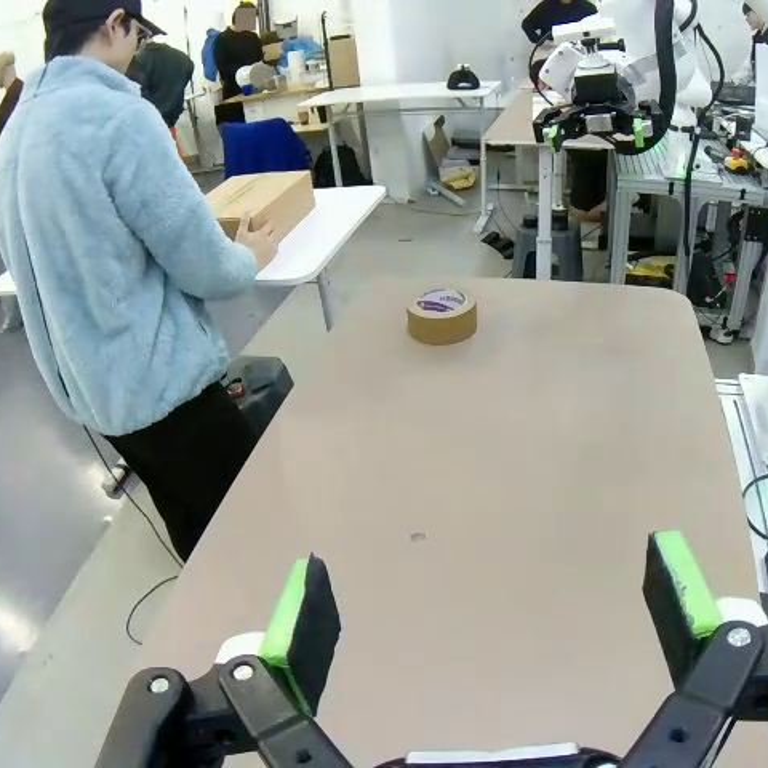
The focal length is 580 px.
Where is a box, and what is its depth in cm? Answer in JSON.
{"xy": [280, 199], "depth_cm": 128.9}
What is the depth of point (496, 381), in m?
0.80
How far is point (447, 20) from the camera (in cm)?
372.5
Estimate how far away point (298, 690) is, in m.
0.10
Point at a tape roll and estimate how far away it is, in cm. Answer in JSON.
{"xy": [440, 316], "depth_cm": 85.2}
